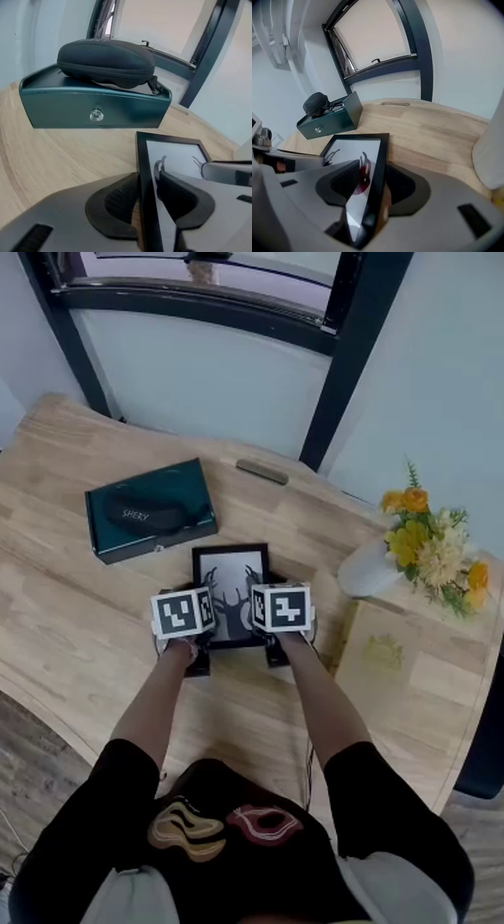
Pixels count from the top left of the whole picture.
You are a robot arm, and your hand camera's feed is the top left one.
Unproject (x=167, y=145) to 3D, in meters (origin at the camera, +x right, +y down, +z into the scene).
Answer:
(0.069, 0.034, 0.138)

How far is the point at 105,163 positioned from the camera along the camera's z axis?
0.114m

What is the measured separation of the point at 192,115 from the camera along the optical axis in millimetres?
281

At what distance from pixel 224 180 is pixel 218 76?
0.667 metres

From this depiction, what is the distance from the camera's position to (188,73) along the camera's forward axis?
0.427 meters

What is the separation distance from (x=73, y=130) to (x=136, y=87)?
12.0 centimetres

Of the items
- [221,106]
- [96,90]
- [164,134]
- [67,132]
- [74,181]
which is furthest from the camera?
[221,106]

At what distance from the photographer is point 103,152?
0.412ft

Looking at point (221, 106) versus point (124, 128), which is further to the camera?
point (221, 106)

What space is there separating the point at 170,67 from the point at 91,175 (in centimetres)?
64.8

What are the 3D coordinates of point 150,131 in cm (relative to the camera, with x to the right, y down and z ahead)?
(4.7, 1.1, 17.6)

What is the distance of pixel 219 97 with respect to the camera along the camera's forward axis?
0.405 m

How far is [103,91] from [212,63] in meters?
0.608

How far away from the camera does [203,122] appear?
263 mm

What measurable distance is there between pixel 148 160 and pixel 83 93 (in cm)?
12.1

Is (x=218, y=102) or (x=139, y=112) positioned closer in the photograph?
(x=139, y=112)

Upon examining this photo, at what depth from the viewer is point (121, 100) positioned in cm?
13.0

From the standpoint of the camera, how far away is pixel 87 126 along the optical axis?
5.94 inches

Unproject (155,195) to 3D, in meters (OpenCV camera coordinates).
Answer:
(0.031, 0.084, 0.087)

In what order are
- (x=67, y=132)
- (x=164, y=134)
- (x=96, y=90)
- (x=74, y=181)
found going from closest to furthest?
1. (x=74, y=181)
2. (x=96, y=90)
3. (x=67, y=132)
4. (x=164, y=134)

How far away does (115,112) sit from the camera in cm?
14.2

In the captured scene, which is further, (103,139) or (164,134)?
(164,134)

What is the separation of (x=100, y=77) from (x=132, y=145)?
0.349 feet
